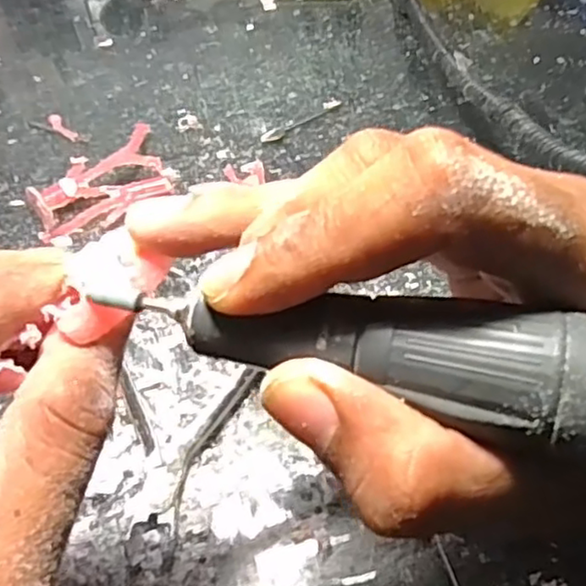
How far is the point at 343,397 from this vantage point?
12.1cm

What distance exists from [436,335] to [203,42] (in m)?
0.34

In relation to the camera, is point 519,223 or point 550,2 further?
point 550,2

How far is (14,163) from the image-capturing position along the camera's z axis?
1.175ft

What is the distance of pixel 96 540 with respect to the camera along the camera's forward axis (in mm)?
248

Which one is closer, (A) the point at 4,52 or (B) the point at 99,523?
(B) the point at 99,523

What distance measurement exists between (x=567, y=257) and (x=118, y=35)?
37.5cm

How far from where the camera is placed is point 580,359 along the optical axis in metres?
0.11

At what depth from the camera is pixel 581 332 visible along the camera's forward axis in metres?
0.12

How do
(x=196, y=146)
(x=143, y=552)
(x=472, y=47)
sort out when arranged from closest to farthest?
(x=143, y=552)
(x=196, y=146)
(x=472, y=47)

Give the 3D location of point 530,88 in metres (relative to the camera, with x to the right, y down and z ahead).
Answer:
(0.141, -0.121, 0.374)

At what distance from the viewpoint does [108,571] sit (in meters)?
0.24

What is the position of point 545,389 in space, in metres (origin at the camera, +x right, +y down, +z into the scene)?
(0.044, 0.017, 0.112)

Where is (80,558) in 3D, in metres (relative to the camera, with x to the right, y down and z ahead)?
(-0.069, 0.087, 0.244)

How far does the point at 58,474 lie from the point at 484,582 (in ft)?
0.50

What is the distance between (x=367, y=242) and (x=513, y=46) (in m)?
0.34

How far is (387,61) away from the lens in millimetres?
396

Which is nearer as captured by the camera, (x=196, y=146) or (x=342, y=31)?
(x=196, y=146)

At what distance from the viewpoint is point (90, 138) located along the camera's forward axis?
1.200 feet

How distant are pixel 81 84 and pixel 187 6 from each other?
96 mm

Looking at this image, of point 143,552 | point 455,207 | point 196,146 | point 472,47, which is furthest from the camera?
point 472,47

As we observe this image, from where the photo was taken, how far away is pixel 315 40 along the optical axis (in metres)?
0.41
